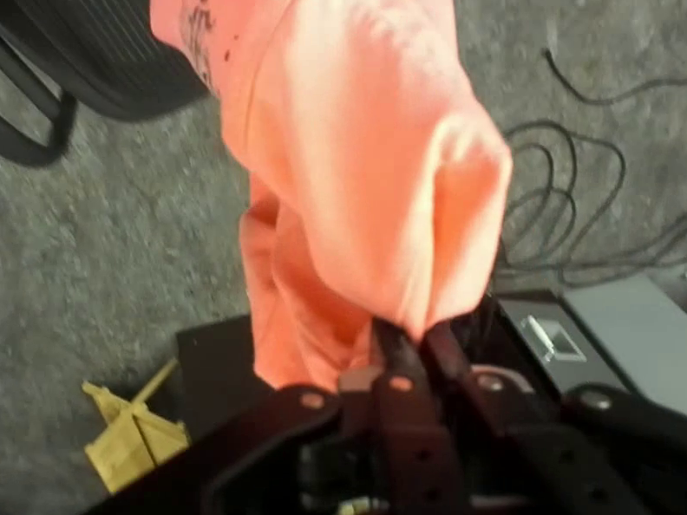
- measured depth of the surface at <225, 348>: 69.5 inches
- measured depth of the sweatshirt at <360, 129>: 6.0 inches
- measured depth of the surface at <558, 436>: 4.1 inches
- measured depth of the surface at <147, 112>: 33.0 inches
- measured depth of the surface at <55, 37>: 28.9 inches
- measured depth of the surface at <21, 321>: 63.1 inches
